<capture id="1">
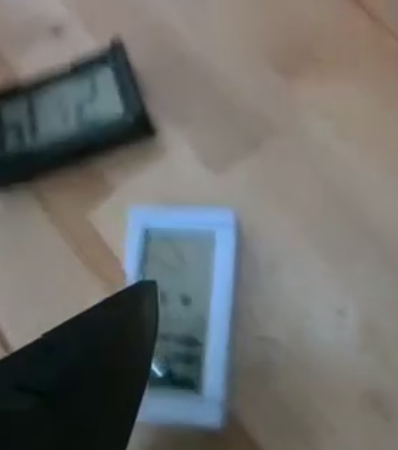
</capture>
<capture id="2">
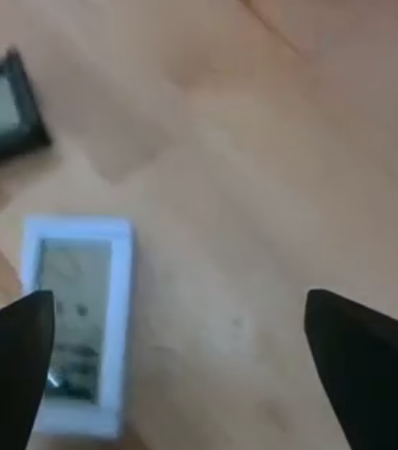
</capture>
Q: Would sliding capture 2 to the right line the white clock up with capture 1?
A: yes
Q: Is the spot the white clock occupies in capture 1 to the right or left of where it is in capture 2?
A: right
